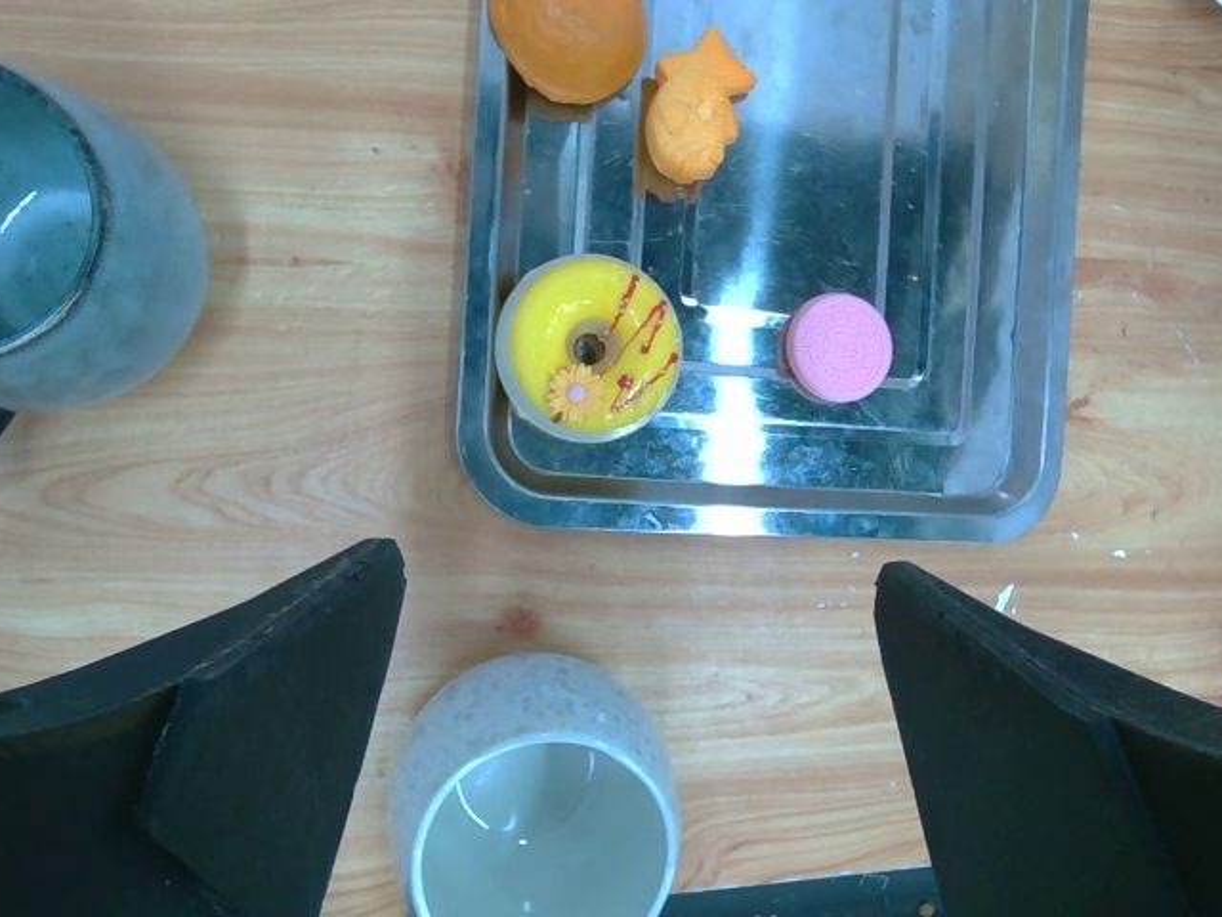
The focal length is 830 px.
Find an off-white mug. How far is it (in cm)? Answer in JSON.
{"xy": [533, 797], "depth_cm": 31.6}
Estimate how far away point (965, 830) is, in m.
0.11
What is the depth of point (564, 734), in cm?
24.1
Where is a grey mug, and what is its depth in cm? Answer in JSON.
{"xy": [16, 256], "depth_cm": 27.8}
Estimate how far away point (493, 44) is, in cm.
30.6
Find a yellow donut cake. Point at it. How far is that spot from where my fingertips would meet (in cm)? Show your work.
Where the fingertips would meet: pixel (636, 570), depth ≈ 14.9 cm
Yellow donut cake: pixel (589, 333), depth ≈ 29.8 cm
Forward = object depth − fingertip depth = 29.8 − 14.9 = 14.9 cm
Right of the fingertips ≈ -1.8 cm
Down from the fingertips ≈ -6.7 cm
Distance = √(forward² + right² + down²) = √(14.9² + (-1.8)² + (-6.7)²) = 16.4 cm
